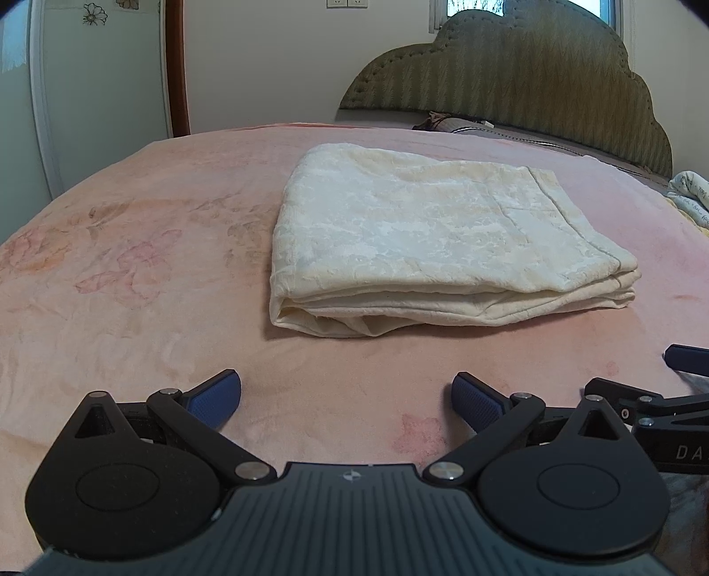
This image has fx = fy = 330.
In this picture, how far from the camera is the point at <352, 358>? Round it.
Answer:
It's roughly 16 centimeters from the lens.
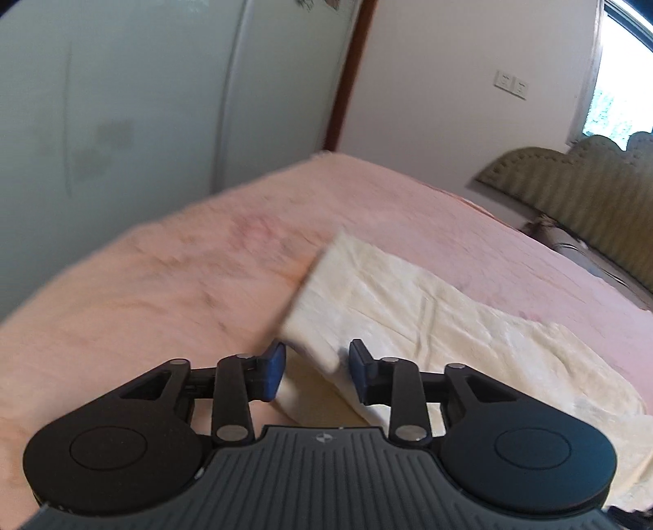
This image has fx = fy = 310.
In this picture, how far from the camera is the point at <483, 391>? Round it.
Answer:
It's roughly 8 centimeters from the lens.
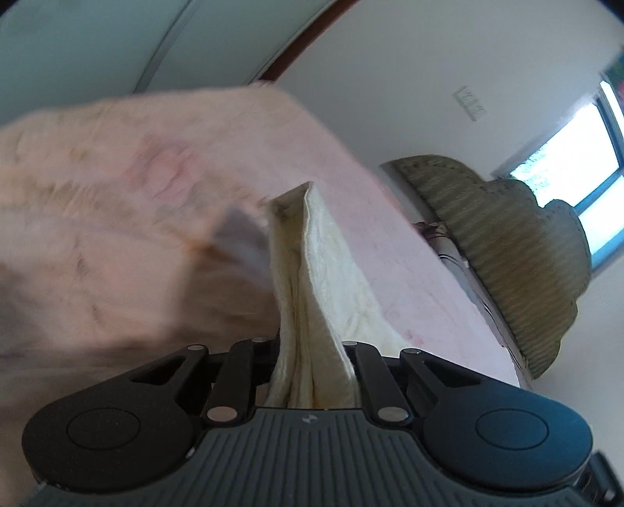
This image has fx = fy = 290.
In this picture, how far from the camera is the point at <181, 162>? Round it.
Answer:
It's roughly 21 centimeters from the lens.
